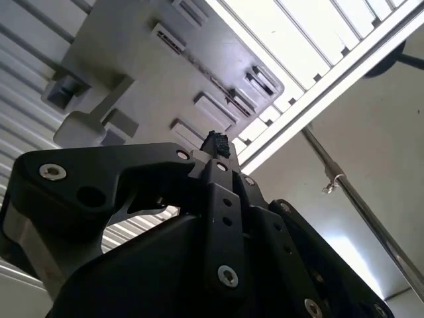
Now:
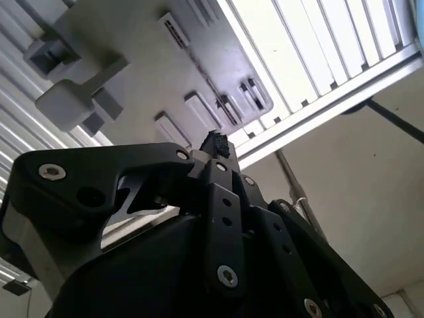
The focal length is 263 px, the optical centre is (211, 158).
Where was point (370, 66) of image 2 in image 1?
[381, 20]
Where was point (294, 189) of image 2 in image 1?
[329, 167]
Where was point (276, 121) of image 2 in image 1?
[291, 103]
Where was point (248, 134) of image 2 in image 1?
[266, 122]
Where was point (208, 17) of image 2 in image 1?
[198, 18]
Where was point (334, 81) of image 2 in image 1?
[344, 47]
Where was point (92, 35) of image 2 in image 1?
[96, 63]
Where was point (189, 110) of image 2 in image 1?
[201, 112]
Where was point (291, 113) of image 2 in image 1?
[305, 91]
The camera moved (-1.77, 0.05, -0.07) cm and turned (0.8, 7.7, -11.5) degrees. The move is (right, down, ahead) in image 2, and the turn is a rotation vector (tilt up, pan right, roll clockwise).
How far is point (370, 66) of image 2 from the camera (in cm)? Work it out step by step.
Match in image 1: (381, 20)
Lens distortion: small
Corrected for the turn = (381, 20) rotated by (-0.8, -7.7, 11.5) degrees = (355, 65)
Disparity in x = 355 − 370 = -15 px
Pixels from centre = 355 − 211 = 144 px
Depth = (focal length × move right − pixels from centre × move ahead) / disparity = (263 × (-1.77) − 144 × (-0.07)) / (-15) = (-465.51 − (-10.08)) / (-15) = -455.43 / (-15) = 30.4 cm
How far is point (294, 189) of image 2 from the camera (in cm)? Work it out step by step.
Match in image 1: (329, 167)
Lens distortion: small
Corrected for the turn = (329, 167) rotated by (-0.8, -7.7, 11.5) degrees = (285, 189)
Disparity in x = 285 − 294 = -9 px, too small to triangulate
Depth by eye ≈ 55.1 cm
